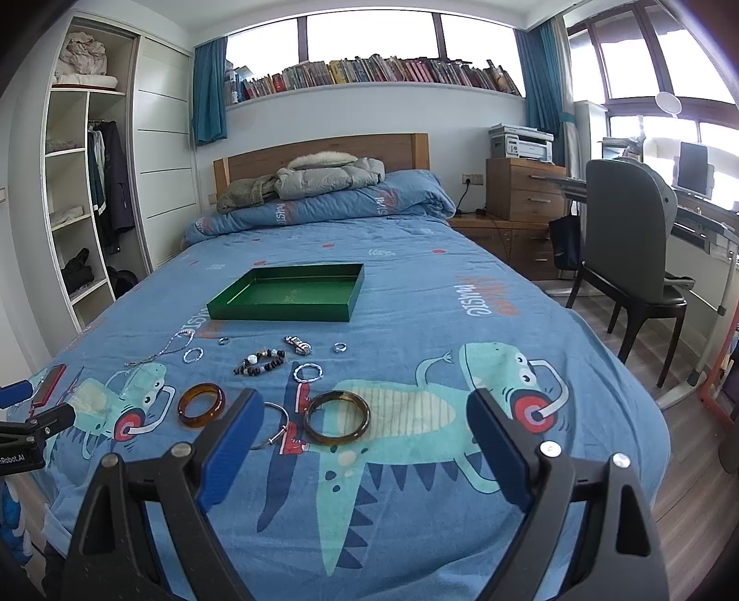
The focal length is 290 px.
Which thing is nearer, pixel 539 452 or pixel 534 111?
pixel 539 452

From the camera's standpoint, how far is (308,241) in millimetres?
1087

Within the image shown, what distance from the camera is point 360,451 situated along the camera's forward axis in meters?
0.265

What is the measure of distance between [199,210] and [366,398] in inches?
88.79

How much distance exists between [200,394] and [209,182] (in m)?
2.091

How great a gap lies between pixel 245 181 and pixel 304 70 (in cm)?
100.1

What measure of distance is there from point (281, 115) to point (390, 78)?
2.715ft

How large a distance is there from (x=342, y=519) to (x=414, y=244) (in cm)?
86.2

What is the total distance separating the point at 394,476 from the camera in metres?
0.238

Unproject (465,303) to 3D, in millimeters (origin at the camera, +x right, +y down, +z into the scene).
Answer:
(190, -15, 517)

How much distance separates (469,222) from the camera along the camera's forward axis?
161.9cm

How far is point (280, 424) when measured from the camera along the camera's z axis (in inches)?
11.81

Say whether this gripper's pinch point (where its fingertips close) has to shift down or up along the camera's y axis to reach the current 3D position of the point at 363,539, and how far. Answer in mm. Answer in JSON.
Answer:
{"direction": "down", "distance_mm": 160}

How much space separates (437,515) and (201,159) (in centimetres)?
245.3

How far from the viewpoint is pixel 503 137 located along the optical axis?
147.5 cm

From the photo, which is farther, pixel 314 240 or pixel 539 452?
pixel 314 240

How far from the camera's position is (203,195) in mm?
1859

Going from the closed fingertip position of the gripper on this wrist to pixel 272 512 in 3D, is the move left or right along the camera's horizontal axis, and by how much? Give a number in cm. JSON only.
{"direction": "left", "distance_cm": 8.8}

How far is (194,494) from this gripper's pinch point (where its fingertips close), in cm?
9.0

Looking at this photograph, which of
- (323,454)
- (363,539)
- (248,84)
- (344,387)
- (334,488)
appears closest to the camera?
(363,539)

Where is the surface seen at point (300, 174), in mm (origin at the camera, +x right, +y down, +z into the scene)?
(-361, -754, 1416)

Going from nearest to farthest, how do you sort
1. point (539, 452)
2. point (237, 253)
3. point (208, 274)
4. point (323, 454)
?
point (539, 452) → point (323, 454) → point (208, 274) → point (237, 253)

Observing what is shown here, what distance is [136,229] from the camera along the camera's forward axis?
1250 millimetres

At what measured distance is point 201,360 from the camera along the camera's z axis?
16.10 inches

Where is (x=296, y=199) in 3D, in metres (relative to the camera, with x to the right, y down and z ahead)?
(-0.376, -0.611, 1.438)

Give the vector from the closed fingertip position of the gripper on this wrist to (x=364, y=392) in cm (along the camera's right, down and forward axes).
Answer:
(-0.3, 6.3, 20.8)

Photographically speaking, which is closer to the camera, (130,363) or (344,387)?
(344,387)
